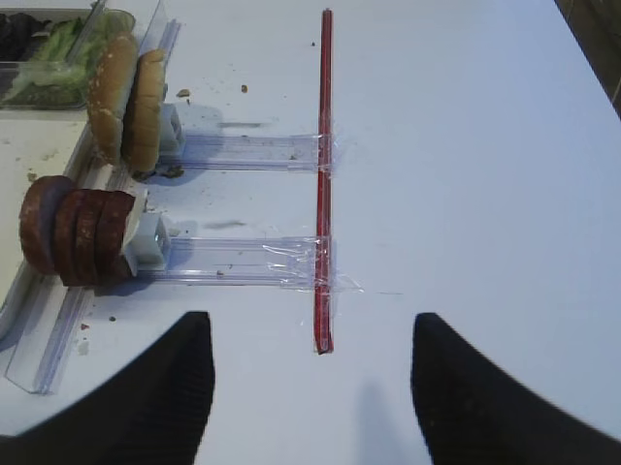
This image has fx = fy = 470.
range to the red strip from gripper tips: 19.0 centimeters
